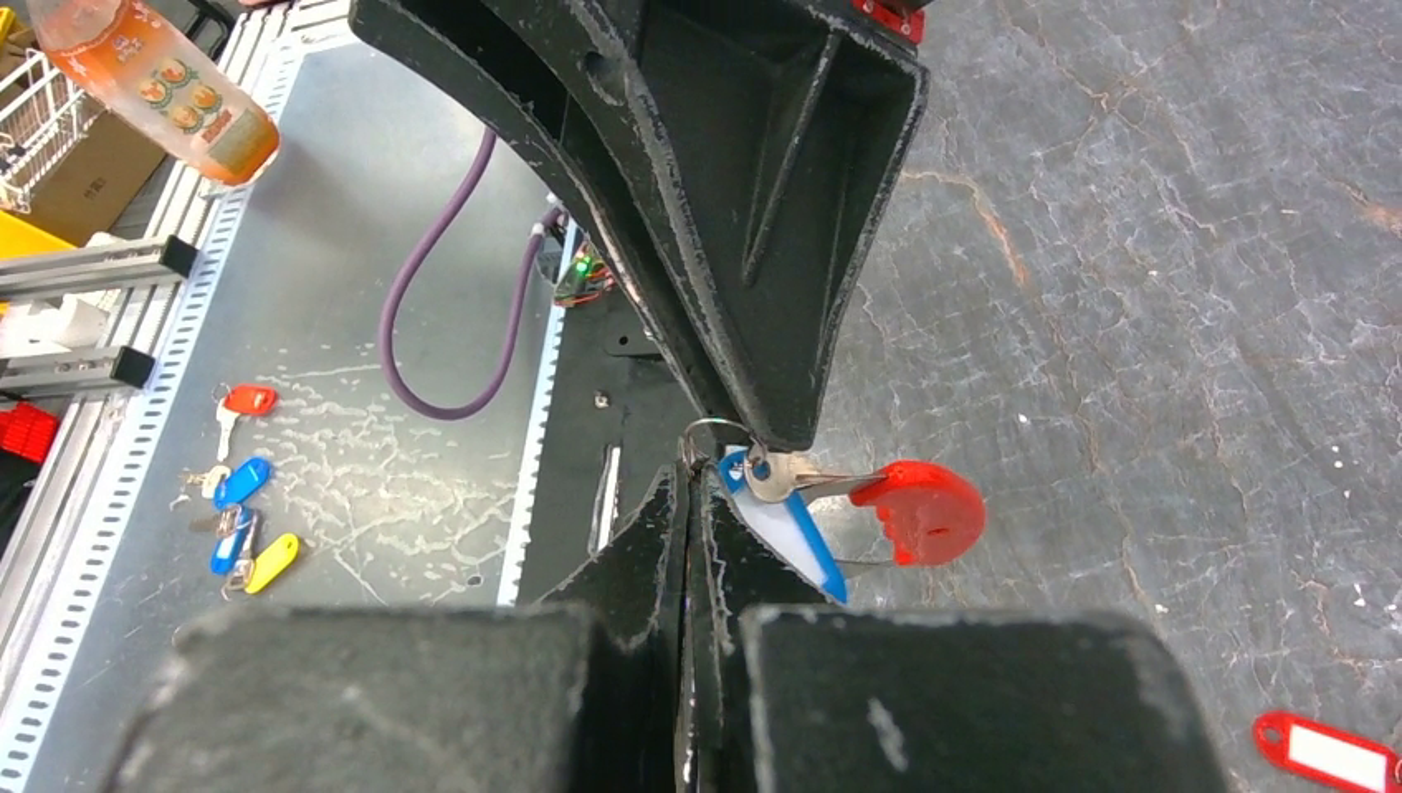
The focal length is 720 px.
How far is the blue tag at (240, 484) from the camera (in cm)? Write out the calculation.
Physical size ≈ 4.8 cm
Opposite edges: (215, 505), (268, 463)
Size in pixels = √((268 - 215)² + (505 - 463)²) = 68 px
Distance from the camera = focal length · physical size / size in pixels = 720 · 4.8 / 68 = 50.8 cm
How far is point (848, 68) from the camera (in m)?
0.14
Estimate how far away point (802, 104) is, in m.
0.14
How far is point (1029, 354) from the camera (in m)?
0.38
